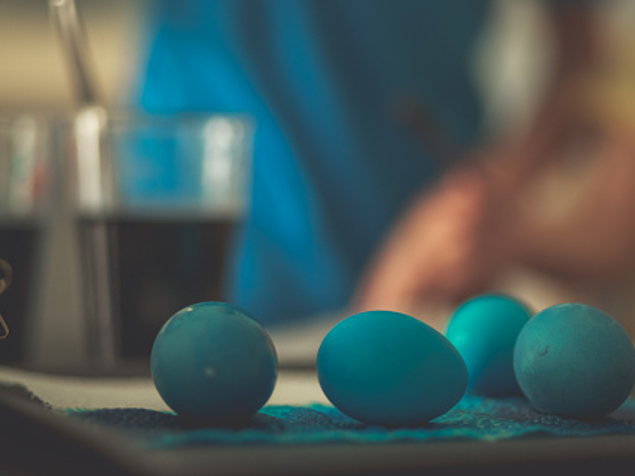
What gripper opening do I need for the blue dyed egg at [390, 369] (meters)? 0.041m
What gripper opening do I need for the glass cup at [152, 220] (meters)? 0.083m
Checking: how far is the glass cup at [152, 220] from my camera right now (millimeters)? 711mm
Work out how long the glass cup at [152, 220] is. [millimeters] 132mm
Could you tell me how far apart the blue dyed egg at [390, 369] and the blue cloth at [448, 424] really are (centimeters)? 2.9cm
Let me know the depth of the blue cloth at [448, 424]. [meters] 0.512m
